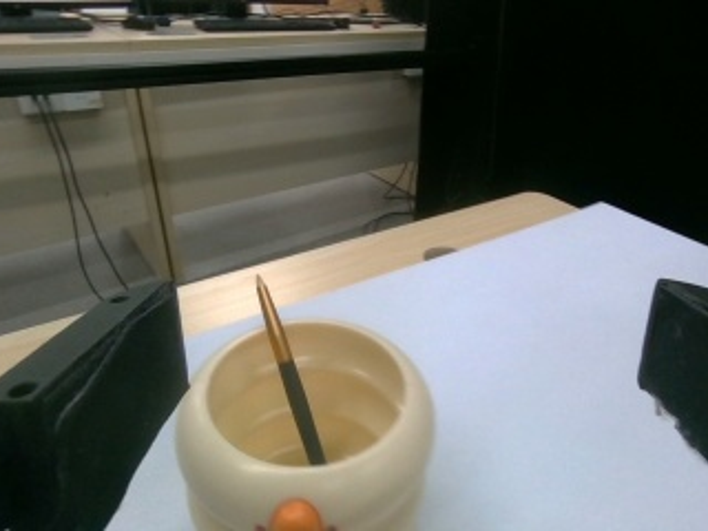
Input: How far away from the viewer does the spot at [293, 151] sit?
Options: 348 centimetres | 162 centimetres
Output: 162 centimetres
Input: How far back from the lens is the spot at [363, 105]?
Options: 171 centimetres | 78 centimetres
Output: 171 centimetres
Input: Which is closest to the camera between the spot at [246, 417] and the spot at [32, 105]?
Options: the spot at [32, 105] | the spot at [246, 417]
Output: the spot at [246, 417]
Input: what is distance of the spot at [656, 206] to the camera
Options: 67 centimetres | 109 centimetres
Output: 109 centimetres
